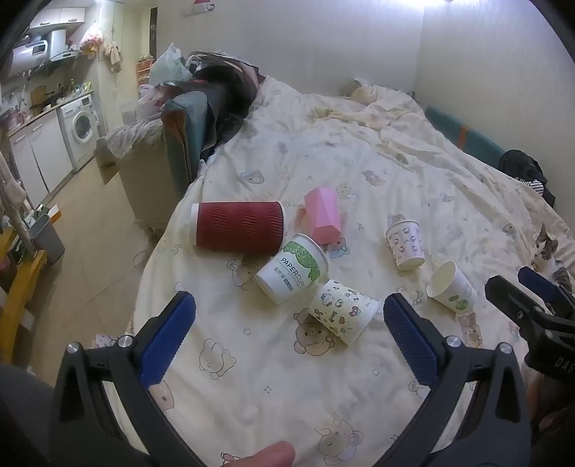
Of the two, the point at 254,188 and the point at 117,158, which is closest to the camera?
the point at 254,188
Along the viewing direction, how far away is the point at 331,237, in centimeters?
37.5 centimetres
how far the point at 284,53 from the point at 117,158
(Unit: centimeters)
127.9 centimetres
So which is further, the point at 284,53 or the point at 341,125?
the point at 284,53
